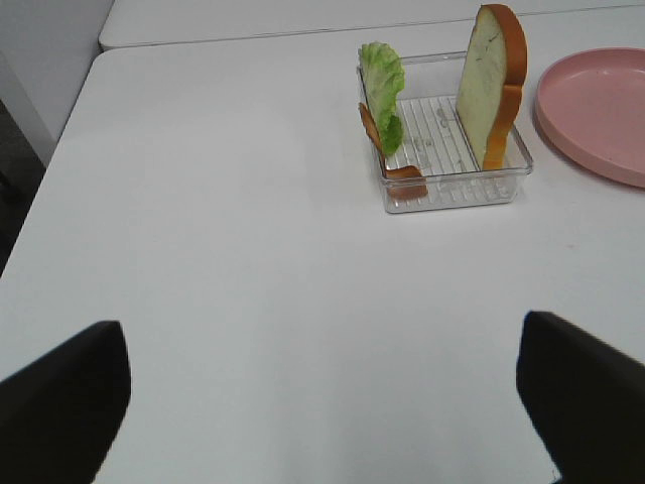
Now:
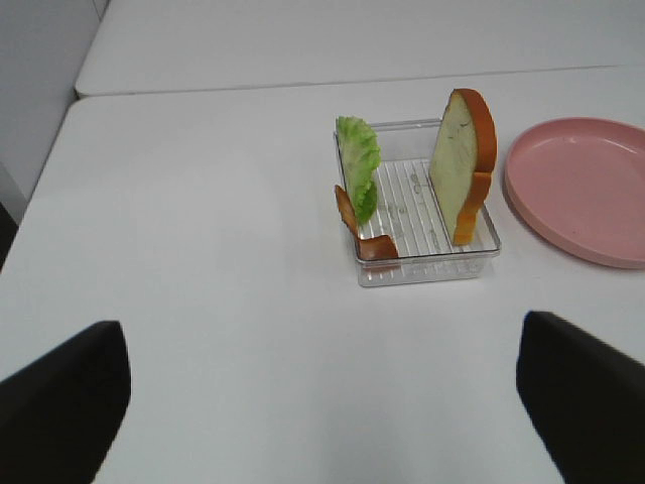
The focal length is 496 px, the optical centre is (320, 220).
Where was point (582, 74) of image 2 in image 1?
[614, 12]
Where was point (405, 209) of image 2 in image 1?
[432, 142]
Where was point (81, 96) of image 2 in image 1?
[105, 48]
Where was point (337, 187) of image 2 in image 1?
[360, 104]
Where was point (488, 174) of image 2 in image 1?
[518, 88]
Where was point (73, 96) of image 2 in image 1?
[97, 48]
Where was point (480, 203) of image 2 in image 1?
[510, 123]
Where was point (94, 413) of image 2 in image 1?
on the gripper
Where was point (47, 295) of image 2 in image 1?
[75, 226]
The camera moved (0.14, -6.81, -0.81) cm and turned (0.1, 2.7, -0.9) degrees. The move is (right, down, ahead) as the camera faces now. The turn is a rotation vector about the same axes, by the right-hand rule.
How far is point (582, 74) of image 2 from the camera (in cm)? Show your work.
Same point in image 1: (614, 12)
Lens distortion: small
Without the rotation = (614, 12) rotated by (-0.1, -2.7, 0.9) degrees = (586, 23)
Disparity in y = 23 - 74 = -51 px
Pixels from centre = 23 - 220 = -197 px
Depth = (focal length · move down - pixels from centre · move ahead) / disparity = (496 · (-6.81) - (-197) · (-0.81)) / (-51) = (-3377.76 - 159.57) / (-51) = -3537.33 / (-51) = 69.4 cm
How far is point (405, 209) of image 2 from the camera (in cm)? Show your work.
Same point in image 1: (432, 142)
Lens distortion: small
Without the rotation = (432, 142) rotated by (-0.1, -2.7, 0.9) degrees = (409, 145)
Disparity in y = 145 - 209 = -64 px
Pixels from centre = 145 - 220 = -75 px
Depth = (focal length · move down - pixels from centre · move ahead) / disparity = (496 · (-6.81) - (-75) · (-0.81)) / (-64) = (-3377.76 - 60.75) / (-64) = -3438.51 / (-64) = 53.7 cm
